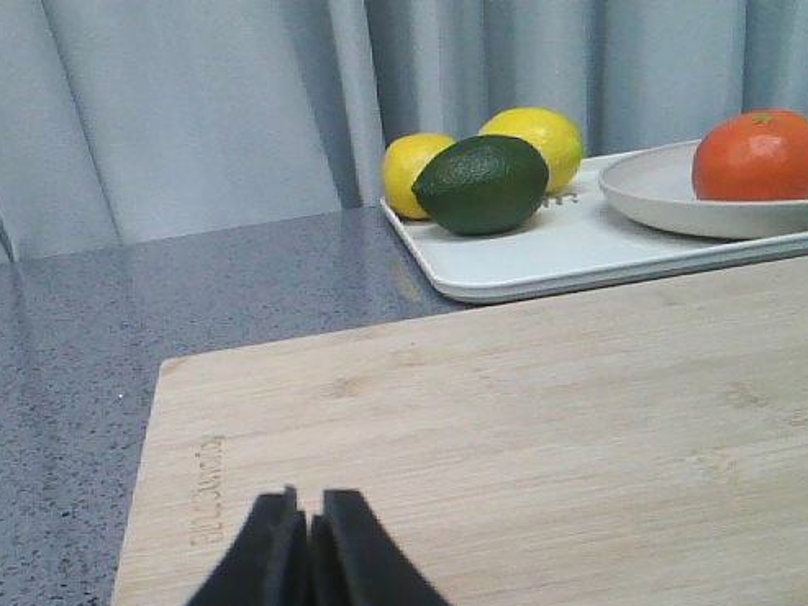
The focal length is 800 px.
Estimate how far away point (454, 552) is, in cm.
22.0
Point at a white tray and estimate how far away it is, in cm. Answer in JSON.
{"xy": [577, 244], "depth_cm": 50.0}
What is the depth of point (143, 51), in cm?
61.9
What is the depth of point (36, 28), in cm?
59.8
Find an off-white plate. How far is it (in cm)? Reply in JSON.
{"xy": [661, 184], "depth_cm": 58.1}
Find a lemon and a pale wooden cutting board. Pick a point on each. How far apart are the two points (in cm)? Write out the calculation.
Lemon: pixel (541, 126), depth ≈ 58.7 cm
Pale wooden cutting board: pixel (599, 465), depth ≈ 24.9 cm
Difference in the image plane ≈ 21.6 cm
Depth difference = 58.7 - 24.9 = 33.8 cm
Distance = √(difference in the image plane² + depth difference²) = √(21.6² + 33.8²) = 40.1 cm
